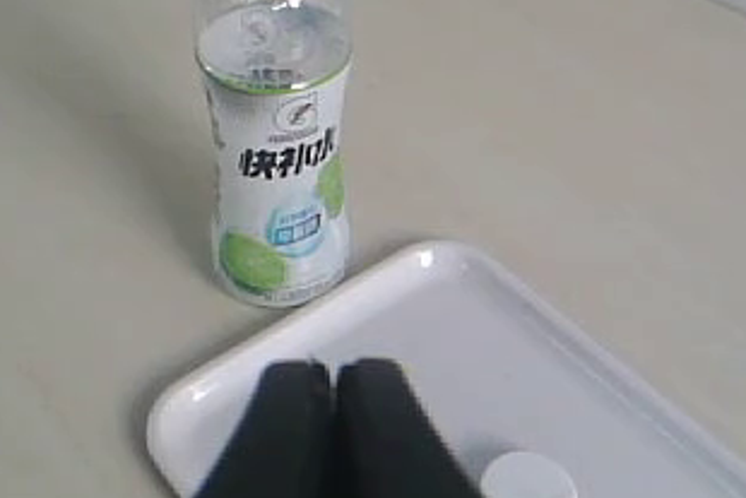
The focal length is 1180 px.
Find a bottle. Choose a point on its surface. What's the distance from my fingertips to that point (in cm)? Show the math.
Where the fingertips would meet: at (337, 454), depth ~ 12.0 cm
Bottle: at (273, 39), depth ~ 44.9 cm
Forward = object depth - fingertip depth = 44.9 - 12.0 = 32.9 cm
Right of the fingertips ~ -2.0 cm
Down from the fingertips ~ -6.5 cm
Straight-line distance = sqrt(forward**2 + right**2 + down**2) = sqrt(32.9**2 + (-2.0)**2 + (-6.5)**2) = 33.6 cm
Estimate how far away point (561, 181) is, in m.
0.634
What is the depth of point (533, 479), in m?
0.487
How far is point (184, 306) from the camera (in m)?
0.574
